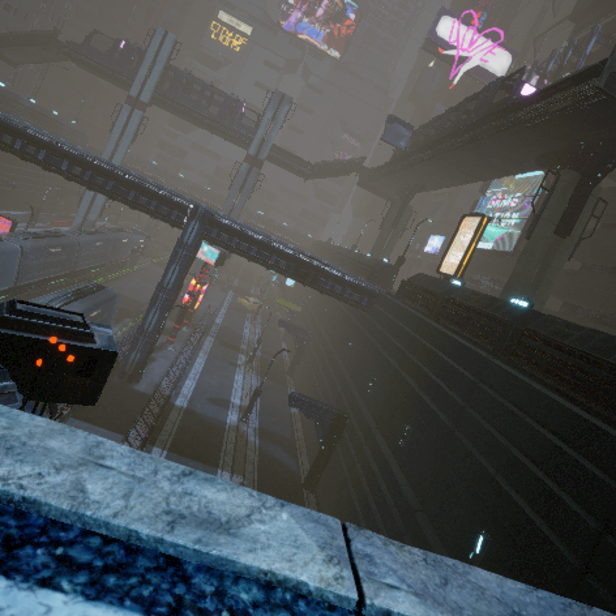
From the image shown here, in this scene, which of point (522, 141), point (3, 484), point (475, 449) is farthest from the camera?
point (522, 141)

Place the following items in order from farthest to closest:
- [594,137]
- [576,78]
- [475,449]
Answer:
1. [594,137]
2. [576,78]
3. [475,449]

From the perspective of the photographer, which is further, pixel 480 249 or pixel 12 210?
pixel 12 210

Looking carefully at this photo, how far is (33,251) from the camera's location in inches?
1278

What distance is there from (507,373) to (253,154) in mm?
41156

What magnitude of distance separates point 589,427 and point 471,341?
674 centimetres

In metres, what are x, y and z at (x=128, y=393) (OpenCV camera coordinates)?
(-10.78, 4.98, 26.26)

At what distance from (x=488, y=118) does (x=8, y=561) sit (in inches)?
1087

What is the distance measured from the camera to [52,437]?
44.2 inches

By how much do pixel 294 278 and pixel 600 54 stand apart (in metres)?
34.3

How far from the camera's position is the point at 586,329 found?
483 inches

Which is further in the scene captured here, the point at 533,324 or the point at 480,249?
the point at 480,249

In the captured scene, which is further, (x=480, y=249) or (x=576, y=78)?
(x=480, y=249)

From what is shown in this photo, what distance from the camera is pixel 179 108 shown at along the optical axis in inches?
1832

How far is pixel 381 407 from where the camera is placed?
70.2 ft

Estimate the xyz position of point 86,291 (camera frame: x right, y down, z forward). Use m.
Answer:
(-12.32, -1.06, 23.81)

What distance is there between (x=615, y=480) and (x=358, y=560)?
35.4 feet

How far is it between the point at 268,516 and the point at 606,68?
1988cm

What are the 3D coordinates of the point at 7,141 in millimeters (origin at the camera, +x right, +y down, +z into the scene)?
(-17197, -9651, 23716)

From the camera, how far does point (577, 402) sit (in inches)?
435

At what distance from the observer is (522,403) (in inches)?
483

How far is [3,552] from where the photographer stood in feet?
2.82

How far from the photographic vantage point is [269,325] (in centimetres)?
5926
